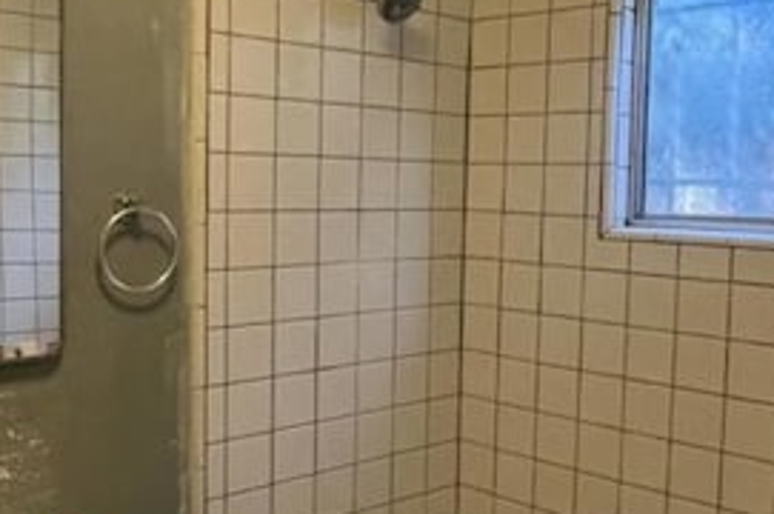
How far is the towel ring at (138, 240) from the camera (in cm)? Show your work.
Opposite edges: (130, 197), (131, 312)
True size: about 19.8 cm
Size in the image = sqrt((131 - 130)^2 + (312 - 197)^2) = 115 px
Focal length: about 980 px
Depth = focal length * true size / size in the image = 980 * 19.8 / 115 = 168.7 cm
